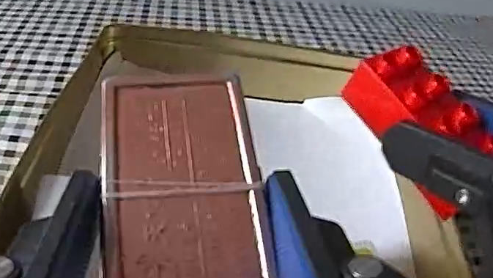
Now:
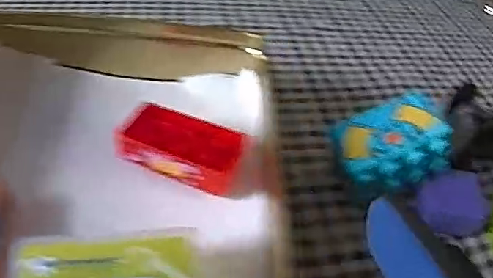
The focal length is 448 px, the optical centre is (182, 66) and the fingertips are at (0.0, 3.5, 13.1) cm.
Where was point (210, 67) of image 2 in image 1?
[332, 90]
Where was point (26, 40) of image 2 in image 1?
[145, 55]
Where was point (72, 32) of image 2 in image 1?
[194, 49]
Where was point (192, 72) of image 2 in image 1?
[314, 94]
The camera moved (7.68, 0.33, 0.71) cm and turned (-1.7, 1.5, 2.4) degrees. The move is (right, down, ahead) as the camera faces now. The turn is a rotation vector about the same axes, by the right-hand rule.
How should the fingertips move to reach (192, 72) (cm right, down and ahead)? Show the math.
In image 1: (314, 94)
Lens distortion: small
With the camera's turn undone = (314, 94) rotated by (1.7, -1.5, -2.4) degrees = (302, 75)
Disparity in x = 302 − 192 = 110 px
Pixels from centre = 302 − 182 = 120 px
Depth = (focal length × move right − pixels from centre × move ahead) ÷ disparity = (448 × 7.68 − 120 × 0.71) ÷ 110 = (3440.64 − 85.2) ÷ 110 = 3355.44 ÷ 110 = 30.5 cm
Right of the camera = (x − centre x) × depth ÷ focal length = (192 − 182) × 30.5 ÷ 448 = 0.7 cm
Down from the camera = (y − centre y) × depth ÷ focal length = (72 − 66) × 30.5 ÷ 448 = 0.4 cm
Offset = (right, down, depth) − fingertips = (0.7, 0.4, 30.5) − (0.0, 3.5, 13.1) = (0.7, -3.1, 17.4) cm
Would the fingertips close on that exact spot? no
